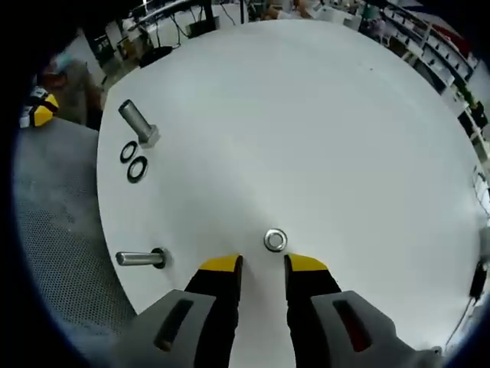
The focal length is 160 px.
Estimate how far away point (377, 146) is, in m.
0.165
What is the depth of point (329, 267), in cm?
12.0
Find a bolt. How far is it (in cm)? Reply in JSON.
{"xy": [141, 258], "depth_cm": 8.9}
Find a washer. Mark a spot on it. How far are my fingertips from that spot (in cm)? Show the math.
Where the fingertips would meet: at (269, 249), depth ≈ 12.8 cm
Washer: at (275, 240), depth ≈ 13.1 cm
Ahead = object depth - fingertip depth = 13.1 - 12.8 = 0.3 cm
Right of the fingertips ≈ 0.5 cm
Down from the fingertips ≈ -0.7 cm
Distance = √(ahead² + right² + down²) = √(0.3² + 0.5² + (-0.7)²) = 0.9 cm
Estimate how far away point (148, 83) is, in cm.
24.3
